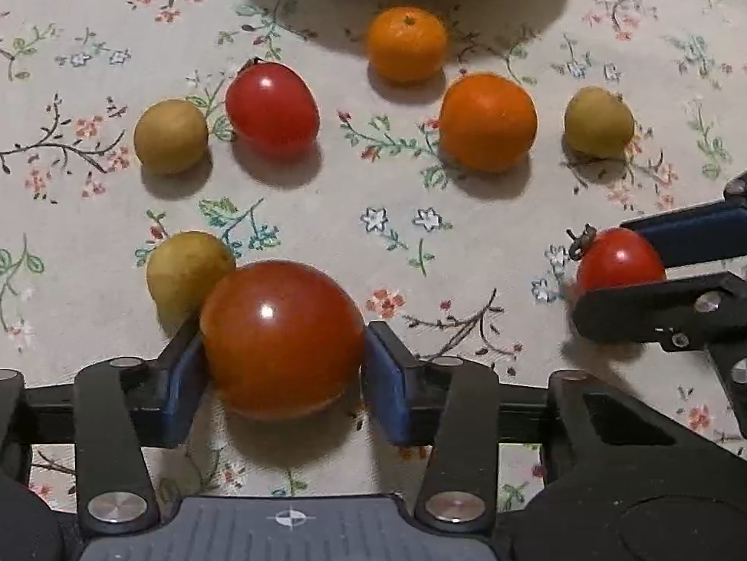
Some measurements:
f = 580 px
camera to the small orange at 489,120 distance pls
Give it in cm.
18.5cm
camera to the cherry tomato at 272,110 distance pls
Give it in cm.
18.9cm
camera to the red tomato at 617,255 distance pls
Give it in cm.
15.0cm
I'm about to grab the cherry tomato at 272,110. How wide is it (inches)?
1.3in
